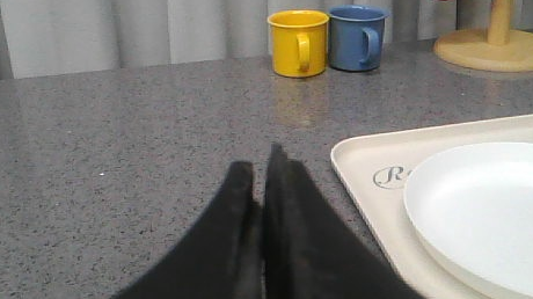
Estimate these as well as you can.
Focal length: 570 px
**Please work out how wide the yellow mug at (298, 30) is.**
65 mm

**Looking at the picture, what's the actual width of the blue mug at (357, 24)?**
66 mm

